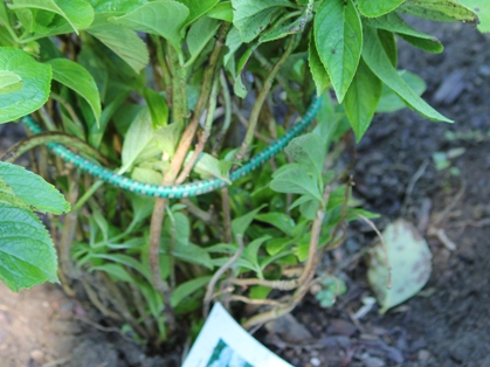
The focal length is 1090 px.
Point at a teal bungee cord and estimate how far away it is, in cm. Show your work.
Location: (184, 187)
Endpoints: (55, 154), (315, 117)
Span in the image = sqrt((315 - 55)^2 + (154 - 117)^2) = 263 px
True span ≈ 23.9 cm
Depth = focal length * true span / span in the image = 1090 * 23.9 / 263 = 99.1 cm
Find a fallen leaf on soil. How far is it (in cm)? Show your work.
Location: (399, 264)
Endpoints: (386, 310), (409, 223)
Span in the image = sqrt((409 - 386)^2 + (310 - 223)^2) = 90 px
True span ≈ 10.5 cm
Depth = focal length * true span / span in the image = 1090 * 10.5 / 90 = 127.2 cm
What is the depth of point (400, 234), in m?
1.303
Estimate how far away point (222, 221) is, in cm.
110.5
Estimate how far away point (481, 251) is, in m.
1.323
